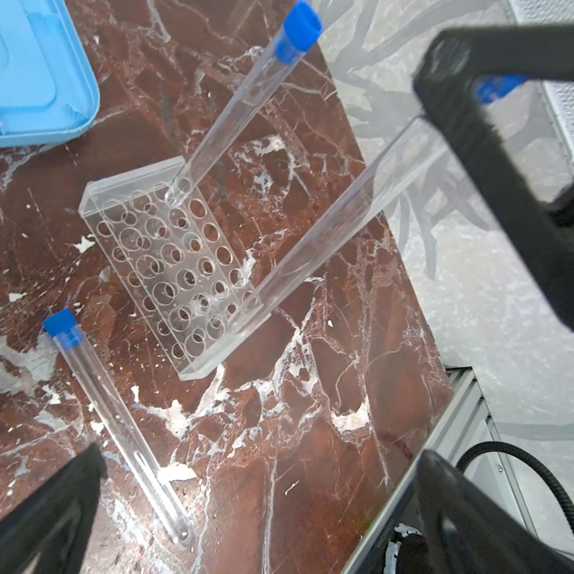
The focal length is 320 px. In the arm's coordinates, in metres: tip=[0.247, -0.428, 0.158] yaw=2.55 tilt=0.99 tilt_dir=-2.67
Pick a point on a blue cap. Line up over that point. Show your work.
Blue cap: at (301, 25)
Going straight down, the gripper lands at: (115, 442)
Gap right in the image ≈ 0.008 m
Gap up in the image ≈ 0.160 m
Image right, in the arm's axes = (cos(yaw), sin(yaw)) = (cos(2.55), sin(2.55)) = (-0.830, 0.558)
Image up, in the arm's axes = (-sin(yaw), cos(yaw)) = (-0.558, -0.830)
Move = gap right × image right + gap up × image up = 0.008 × (-0.830, 0.558) + 0.160 × (-0.558, -0.830) = (-0.096, -0.128) m
Goal = tip + move = (0.247, -0.428) + (-0.096, -0.128) = (0.151, -0.556) m
Length of the move = √((-0.096)² + (-0.128)²) = 0.160 m
Lined up already (within 0.02 m)? 0.160 ≥ 0.02, so no
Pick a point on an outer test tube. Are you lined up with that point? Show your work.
Outer test tube: at (62, 327)
Going straight down, the gripper lands at: (115, 442)
Gap right in the image ≈ -0.041 m
Gap up in the image ≈ 0.059 m
Image right, in the arm's axes = (cos(yaw), sin(yaw)) = (cos(2.55), sin(2.55)) = (-0.830, 0.558)
Image up, in the arm's axes = (-sin(yaw), cos(yaw)) = (-0.558, -0.830)
Move = gap right × image right + gap up × image up = -0.041 × (-0.830, 0.558) + 0.059 × (-0.558, -0.830) = (0.001, -0.072) m
Goal = tip + move = (0.247, -0.428) + (0.001, -0.072) = (0.248, -0.500) m
Length of the move = √(0.001² + (-0.072)²) = 0.072 m
Lined up (within 0.02 m)? 0.072 ≥ 0.02, so no
